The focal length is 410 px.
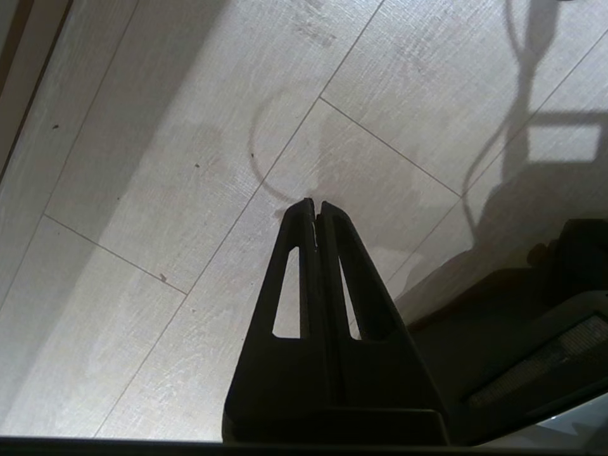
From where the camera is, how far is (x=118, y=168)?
44.8cm

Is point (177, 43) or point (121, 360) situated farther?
point (121, 360)

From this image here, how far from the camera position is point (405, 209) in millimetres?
479

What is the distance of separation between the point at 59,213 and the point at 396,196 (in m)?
0.392

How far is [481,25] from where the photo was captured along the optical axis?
1.338ft

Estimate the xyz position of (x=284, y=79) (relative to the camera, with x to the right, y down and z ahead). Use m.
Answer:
(-0.020, -0.151, 0.420)

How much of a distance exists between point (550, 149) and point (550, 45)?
10.6 cm

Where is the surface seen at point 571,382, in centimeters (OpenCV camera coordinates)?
(17.7, 10.2, 28.0)

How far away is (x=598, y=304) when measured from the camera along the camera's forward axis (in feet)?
1.030

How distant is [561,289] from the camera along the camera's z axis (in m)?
0.459

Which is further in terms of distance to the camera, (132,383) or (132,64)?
(132,383)

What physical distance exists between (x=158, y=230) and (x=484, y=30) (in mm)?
404

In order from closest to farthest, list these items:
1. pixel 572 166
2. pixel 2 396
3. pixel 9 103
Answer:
1. pixel 9 103
2. pixel 572 166
3. pixel 2 396

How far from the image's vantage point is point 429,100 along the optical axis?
0.433 meters

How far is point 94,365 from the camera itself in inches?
21.78

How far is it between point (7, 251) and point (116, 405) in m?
0.267

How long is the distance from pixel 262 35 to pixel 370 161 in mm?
171

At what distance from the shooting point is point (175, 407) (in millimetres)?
584

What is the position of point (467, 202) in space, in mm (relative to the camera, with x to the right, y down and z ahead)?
(184, -28, 479)

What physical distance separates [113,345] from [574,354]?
51.6 centimetres

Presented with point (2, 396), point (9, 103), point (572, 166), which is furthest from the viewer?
point (2, 396)

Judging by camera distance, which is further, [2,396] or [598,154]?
[2,396]

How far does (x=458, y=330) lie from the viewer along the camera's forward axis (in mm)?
475
